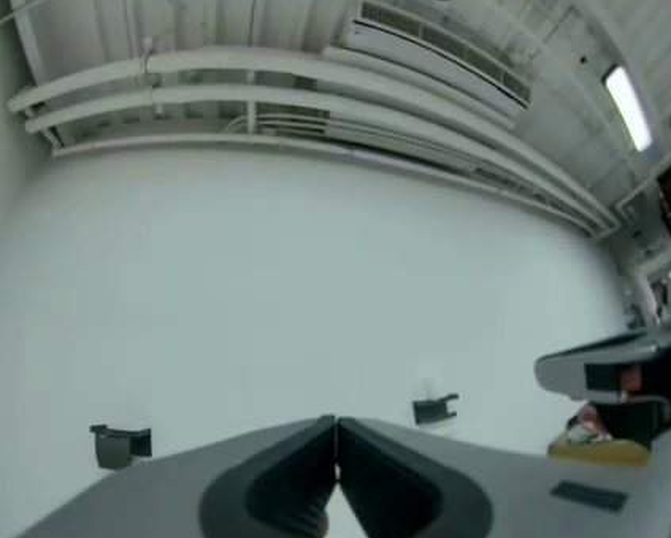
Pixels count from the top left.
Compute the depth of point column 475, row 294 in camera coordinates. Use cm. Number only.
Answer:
126.0
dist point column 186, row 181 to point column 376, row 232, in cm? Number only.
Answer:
100.5
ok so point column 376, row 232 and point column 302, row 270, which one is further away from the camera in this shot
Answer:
point column 376, row 232
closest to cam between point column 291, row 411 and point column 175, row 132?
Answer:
point column 291, row 411
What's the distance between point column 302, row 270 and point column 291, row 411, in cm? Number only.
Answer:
57.0
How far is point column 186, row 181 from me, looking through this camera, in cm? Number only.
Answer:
108.9
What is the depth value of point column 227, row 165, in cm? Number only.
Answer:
120.9
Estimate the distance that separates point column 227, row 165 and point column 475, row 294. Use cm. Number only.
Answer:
153.5
